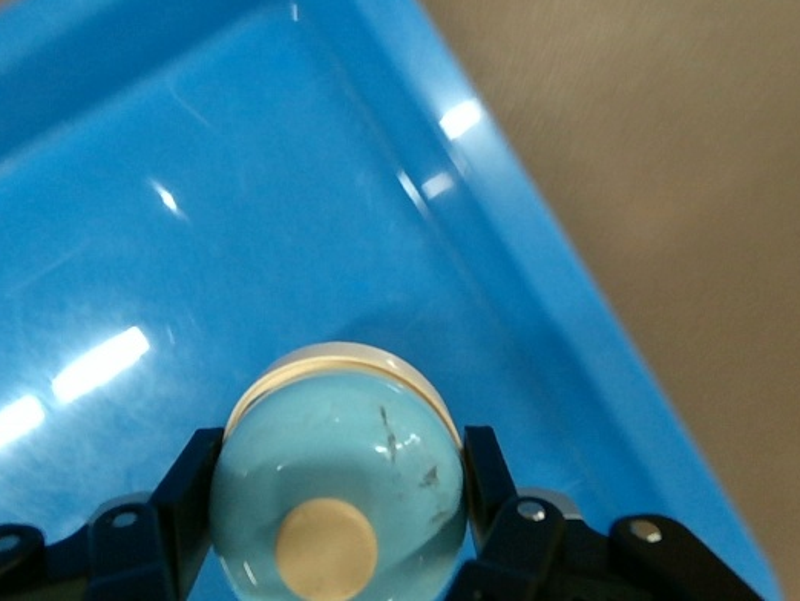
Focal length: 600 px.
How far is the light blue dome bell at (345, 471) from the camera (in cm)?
13.3
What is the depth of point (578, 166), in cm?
18.8
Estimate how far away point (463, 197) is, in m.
0.164
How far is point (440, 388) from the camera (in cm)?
18.2
